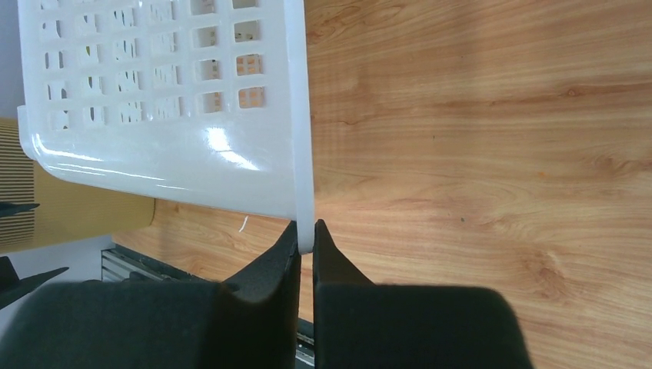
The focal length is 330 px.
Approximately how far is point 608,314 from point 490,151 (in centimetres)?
14.6

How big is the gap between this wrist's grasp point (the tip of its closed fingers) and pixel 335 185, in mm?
246

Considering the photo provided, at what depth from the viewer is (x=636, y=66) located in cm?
22.7

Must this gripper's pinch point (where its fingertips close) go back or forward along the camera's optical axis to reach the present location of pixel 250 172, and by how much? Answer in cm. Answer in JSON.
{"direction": "back", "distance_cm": 3.2}

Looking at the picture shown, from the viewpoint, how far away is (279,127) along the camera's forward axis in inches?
4.38

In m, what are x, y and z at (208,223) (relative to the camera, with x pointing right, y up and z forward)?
(-0.196, -0.070, 0.565)

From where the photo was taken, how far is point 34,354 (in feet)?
0.098

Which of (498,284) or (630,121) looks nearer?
(630,121)

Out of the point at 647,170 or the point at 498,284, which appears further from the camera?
the point at 498,284

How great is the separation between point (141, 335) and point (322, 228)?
0.099 m

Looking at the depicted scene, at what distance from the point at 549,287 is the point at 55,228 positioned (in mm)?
710

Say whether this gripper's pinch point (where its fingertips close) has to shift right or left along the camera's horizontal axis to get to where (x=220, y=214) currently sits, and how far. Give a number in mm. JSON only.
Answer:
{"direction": "left", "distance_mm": 163}

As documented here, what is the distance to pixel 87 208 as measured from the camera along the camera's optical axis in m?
0.594

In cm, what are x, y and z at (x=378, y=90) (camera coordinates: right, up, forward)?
(6.0, 9.9, 35.5)

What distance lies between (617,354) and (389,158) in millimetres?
234

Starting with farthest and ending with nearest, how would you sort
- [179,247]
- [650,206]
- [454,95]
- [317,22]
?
[179,247] > [317,22] > [454,95] > [650,206]

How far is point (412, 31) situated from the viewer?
0.330 meters

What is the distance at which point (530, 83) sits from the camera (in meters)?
0.266

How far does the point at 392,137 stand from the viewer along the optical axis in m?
0.346

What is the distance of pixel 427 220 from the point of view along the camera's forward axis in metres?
0.323

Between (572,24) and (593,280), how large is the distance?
0.193 m

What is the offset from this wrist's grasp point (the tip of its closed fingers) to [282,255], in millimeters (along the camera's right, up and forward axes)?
(-6, -2, -51)

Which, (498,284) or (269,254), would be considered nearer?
(269,254)

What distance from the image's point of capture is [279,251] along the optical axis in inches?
4.01

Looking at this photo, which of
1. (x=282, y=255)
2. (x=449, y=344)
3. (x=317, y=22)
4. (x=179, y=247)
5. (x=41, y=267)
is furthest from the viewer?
(x=41, y=267)

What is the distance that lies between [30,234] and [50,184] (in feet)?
0.287

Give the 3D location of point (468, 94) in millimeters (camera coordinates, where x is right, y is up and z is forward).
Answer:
(131, 79, 297)
